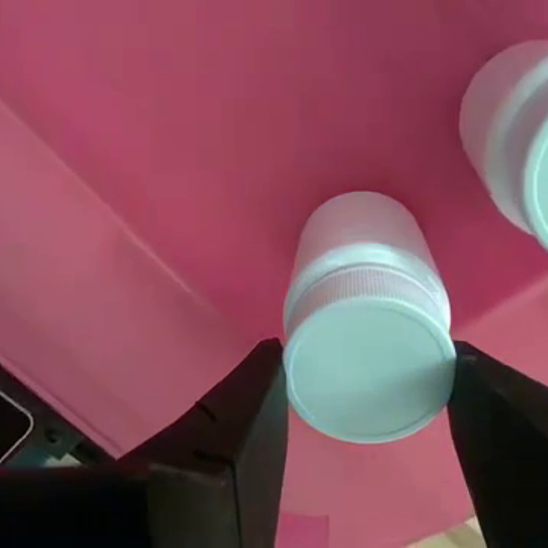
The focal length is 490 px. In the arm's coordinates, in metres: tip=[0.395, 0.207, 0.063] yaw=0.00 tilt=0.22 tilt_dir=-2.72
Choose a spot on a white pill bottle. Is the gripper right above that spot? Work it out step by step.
White pill bottle: at (363, 297)
Spot straight below the gripper: (373, 356)
Gap right in the image ≈ -0.002 m
Gap up in the image ≈ 0.018 m
Image right, in the arm's axes = (cos(yaw), sin(yaw)) = (cos(0.00), sin(0.00)) = (1.000, 0.000)
Image up, in the arm's axes = (-sin(yaw), cos(yaw)) = (0.000, 1.000)
Move = gap right × image right + gap up × image up = -0.002 × (1.000, 0.000) + 0.018 × (0.000, 1.000) = (-0.002, 0.018) m
Target = tip + move = (0.395, 0.207) + (-0.002, 0.018) = (0.393, 0.225) m
Length of the move = √((-0.002)² + 0.018²) = 0.018 m
Lined up (within 0.02 m)? 0.018 < 0.02, so yes
